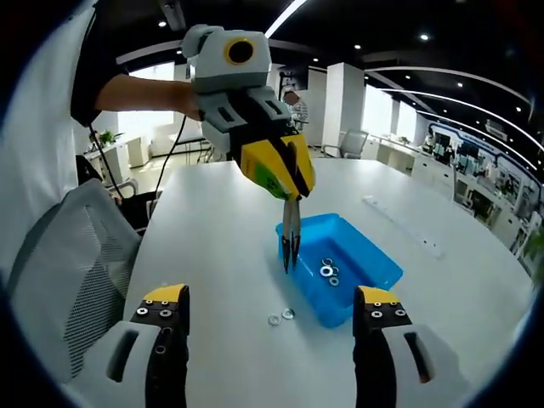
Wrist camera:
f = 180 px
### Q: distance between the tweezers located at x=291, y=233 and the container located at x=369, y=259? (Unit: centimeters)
17.5 cm

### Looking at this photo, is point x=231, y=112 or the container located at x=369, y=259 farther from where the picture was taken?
The container located at x=369, y=259

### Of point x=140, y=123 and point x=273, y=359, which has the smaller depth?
Point x=273, y=359

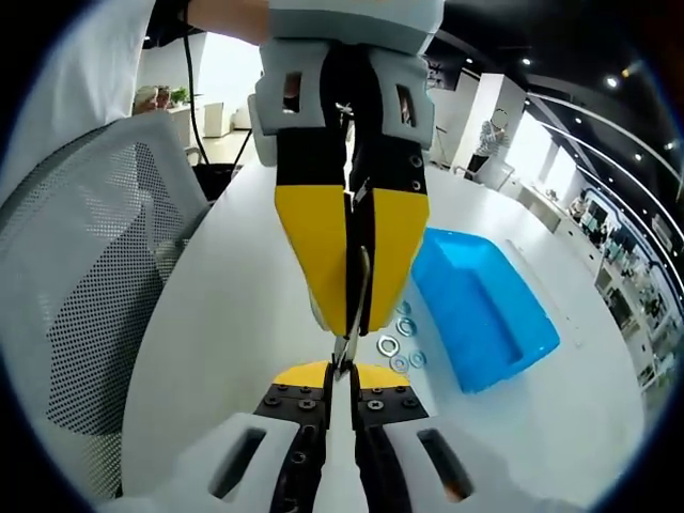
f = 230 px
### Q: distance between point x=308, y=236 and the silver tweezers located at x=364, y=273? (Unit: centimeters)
2.0 cm

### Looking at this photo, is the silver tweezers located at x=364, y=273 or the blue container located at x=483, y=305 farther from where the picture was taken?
The blue container

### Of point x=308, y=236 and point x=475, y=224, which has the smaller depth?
Point x=308, y=236

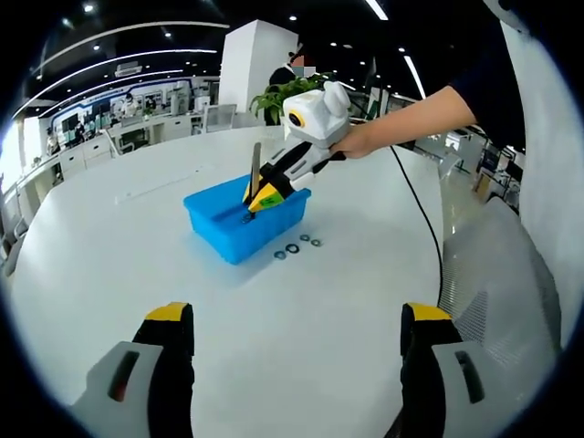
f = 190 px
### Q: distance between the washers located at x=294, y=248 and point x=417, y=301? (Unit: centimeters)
18.9 cm

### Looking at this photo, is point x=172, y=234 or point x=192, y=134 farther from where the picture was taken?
Point x=192, y=134

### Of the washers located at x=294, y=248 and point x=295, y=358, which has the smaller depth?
Point x=295, y=358

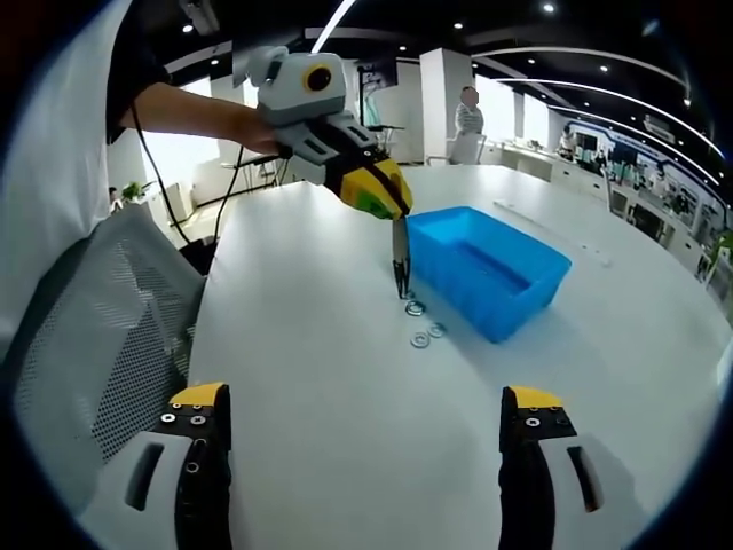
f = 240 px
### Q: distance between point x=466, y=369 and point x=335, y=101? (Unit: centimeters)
25.3 cm

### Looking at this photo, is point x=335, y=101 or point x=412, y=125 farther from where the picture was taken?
Point x=412, y=125

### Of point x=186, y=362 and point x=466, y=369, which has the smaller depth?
Point x=466, y=369

